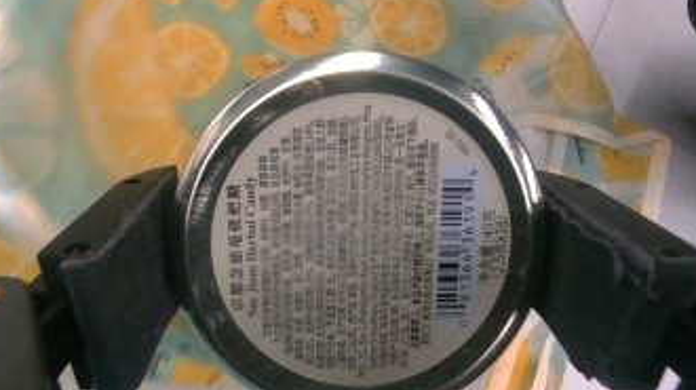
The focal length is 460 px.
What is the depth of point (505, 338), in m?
0.078
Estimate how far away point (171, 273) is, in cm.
8.1
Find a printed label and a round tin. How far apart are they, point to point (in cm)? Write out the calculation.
Printed label: pixel (359, 264), depth ≈ 7.6 cm
Round tin: pixel (357, 205), depth ≈ 7.4 cm
Difference across the image ≈ 1.0 cm
Depth difference = 7.6 - 7.4 = 0.2 cm
Total distance = sqrt(difference across the image^2 + depth difference^2) = sqrt(1.0^2 + 0.2^2) = 1.0 cm
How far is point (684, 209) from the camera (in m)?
0.257
